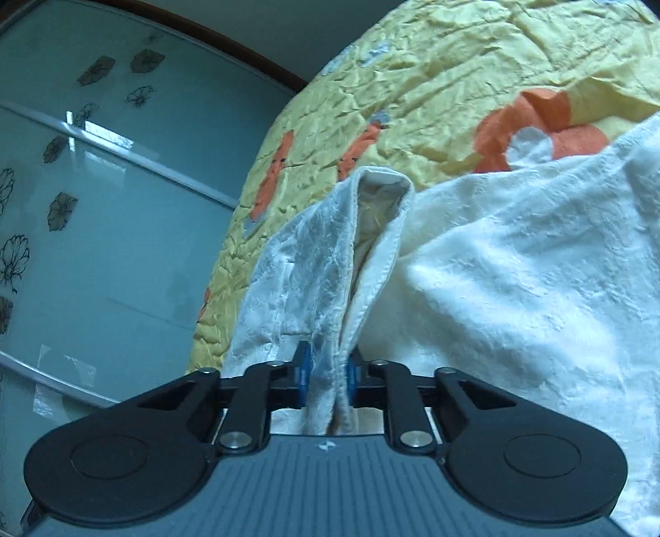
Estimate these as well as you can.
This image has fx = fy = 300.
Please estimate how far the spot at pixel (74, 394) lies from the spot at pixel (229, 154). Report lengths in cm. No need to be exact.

103 centimeters

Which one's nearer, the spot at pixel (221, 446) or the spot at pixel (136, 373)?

The spot at pixel (221, 446)

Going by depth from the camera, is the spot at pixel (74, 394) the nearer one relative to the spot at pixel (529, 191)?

No

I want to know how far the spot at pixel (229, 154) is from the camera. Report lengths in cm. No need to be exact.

113 centimeters

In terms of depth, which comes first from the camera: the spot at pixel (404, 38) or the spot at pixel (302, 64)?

The spot at pixel (404, 38)

